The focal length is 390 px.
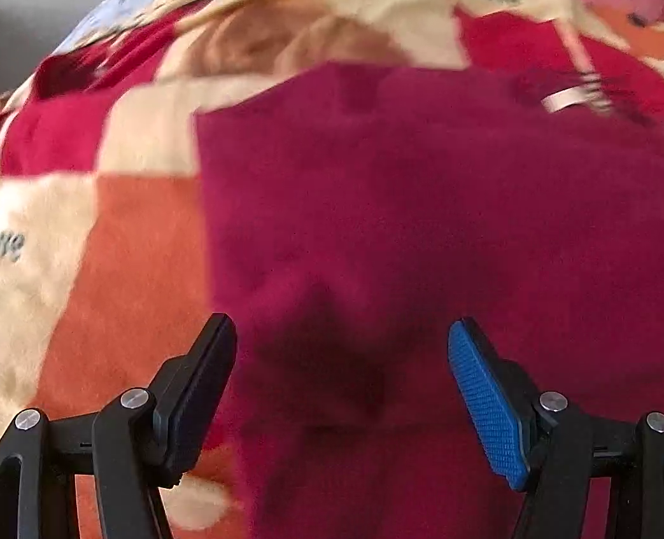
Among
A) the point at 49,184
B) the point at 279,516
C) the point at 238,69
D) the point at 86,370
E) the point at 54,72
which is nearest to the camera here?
the point at 279,516

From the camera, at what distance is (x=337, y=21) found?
0.27 metres

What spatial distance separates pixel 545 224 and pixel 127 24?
0.52m

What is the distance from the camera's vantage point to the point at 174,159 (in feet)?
0.62

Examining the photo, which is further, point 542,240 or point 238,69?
point 238,69

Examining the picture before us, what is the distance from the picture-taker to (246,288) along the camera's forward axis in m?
0.15

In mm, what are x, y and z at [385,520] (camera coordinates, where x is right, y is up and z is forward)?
(19, -93, 122)

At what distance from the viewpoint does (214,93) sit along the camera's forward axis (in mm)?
203

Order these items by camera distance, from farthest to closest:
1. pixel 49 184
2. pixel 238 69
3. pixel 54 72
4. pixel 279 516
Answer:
pixel 54 72 > pixel 238 69 > pixel 49 184 > pixel 279 516

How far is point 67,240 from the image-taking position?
0.19 meters

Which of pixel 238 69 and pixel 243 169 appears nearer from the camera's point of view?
pixel 243 169

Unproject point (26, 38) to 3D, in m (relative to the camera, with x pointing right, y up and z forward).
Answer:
(-1.120, 0.789, 0.902)

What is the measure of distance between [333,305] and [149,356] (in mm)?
91

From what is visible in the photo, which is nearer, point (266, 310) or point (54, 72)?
point (266, 310)

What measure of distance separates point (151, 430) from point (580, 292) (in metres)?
0.15

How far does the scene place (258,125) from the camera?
0.529ft

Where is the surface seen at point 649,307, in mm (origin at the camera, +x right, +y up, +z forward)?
(135, -21, 127)

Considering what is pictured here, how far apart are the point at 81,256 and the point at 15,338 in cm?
6.1

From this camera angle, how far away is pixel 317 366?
141 mm

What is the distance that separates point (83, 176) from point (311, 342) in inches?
6.76

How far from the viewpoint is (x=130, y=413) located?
72 mm

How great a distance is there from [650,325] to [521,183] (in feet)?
0.28

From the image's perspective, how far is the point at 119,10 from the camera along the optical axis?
0.56 m
